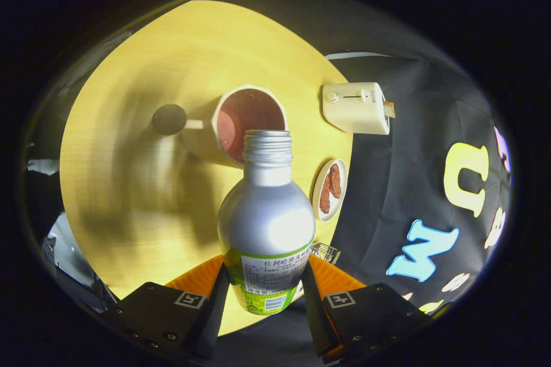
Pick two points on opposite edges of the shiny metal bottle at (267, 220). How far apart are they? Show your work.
Physical span ≈ 5.8 cm
Edge pixels: (217, 232), (313, 210)
Span in pixels = √((313 − 217)² + (232 − 210)²) = 98 px
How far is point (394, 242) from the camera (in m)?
0.530
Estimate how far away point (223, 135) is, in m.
0.200
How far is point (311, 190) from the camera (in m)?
0.407
